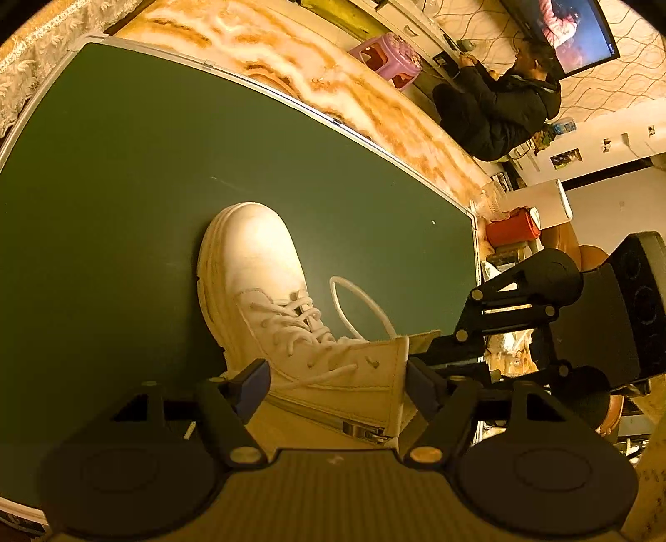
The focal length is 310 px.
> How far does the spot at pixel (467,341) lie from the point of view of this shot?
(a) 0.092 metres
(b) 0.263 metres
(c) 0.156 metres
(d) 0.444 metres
(c)
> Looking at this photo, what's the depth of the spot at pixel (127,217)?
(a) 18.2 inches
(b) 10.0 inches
(b)
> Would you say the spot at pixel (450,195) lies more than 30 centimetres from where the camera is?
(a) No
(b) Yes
(b)
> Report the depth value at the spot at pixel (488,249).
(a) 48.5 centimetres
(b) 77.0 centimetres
(b)
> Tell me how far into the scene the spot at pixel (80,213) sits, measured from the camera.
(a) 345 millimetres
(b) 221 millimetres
(b)
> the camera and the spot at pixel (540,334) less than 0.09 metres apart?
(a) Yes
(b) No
(b)
